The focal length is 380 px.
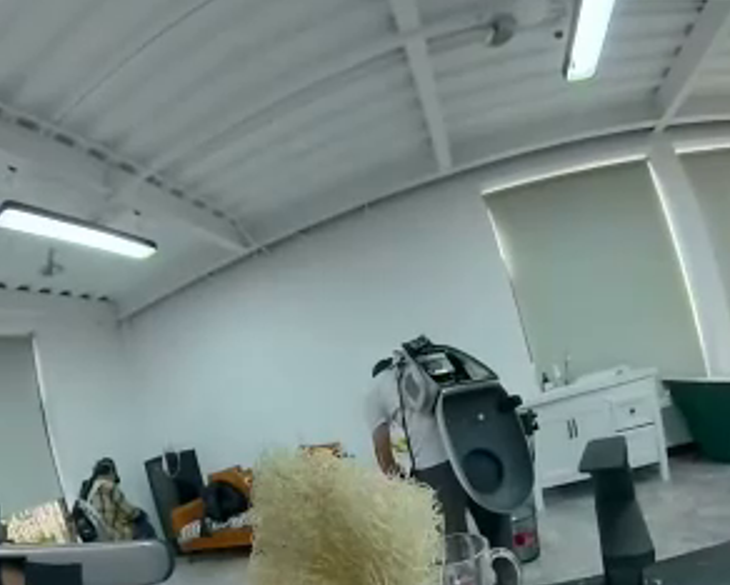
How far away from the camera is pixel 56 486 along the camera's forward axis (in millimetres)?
2779

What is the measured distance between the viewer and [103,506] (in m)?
2.47

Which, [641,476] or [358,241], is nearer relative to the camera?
[641,476]

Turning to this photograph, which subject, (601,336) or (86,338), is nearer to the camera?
(601,336)

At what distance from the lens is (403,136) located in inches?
116.15

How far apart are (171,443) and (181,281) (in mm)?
1705

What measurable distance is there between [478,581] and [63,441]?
4222mm

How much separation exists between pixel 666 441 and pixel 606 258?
59.91 inches

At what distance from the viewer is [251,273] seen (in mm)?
3667

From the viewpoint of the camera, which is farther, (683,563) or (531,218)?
(531,218)

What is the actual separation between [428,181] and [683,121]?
2252mm

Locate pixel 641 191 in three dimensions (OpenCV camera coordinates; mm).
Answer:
(2292, -1008, 2893)

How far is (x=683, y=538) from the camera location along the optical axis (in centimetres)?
116.3

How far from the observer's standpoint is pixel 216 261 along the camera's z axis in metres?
3.66

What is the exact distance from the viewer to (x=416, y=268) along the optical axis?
3.21 meters

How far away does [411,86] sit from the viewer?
8.041 ft

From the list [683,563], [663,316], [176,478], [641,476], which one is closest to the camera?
[683,563]

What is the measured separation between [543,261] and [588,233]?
0.46 metres

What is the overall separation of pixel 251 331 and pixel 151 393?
57.64 inches

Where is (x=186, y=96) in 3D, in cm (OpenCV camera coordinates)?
(-97.2, -113.2, 205.1)

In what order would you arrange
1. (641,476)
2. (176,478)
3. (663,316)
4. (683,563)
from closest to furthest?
(683,563) → (641,476) → (663,316) → (176,478)

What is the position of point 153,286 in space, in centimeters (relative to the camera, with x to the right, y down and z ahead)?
(-223.8, -16.3, 390.0)

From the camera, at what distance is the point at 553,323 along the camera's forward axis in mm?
2844
